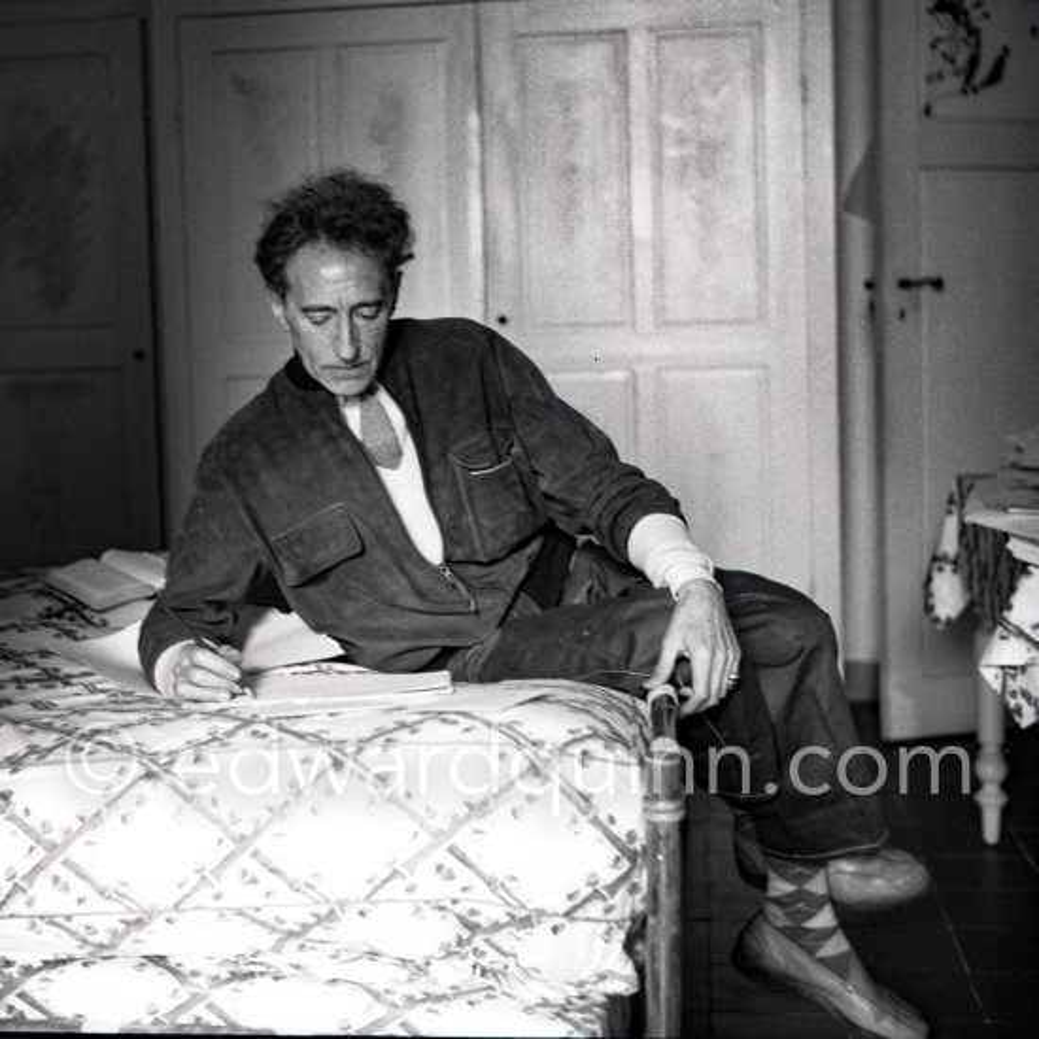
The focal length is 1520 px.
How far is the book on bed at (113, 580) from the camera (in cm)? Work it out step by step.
Edge pixels: (52, 587), (165, 556)
Actual size ≈ 21.0 cm
Apparent size = √((165 − 52)² + (587 − 556)²) = 117 px
Distance = focal length × actual size ÷ apparent size = 1520 × 21.0 ÷ 117 = 272.8 cm
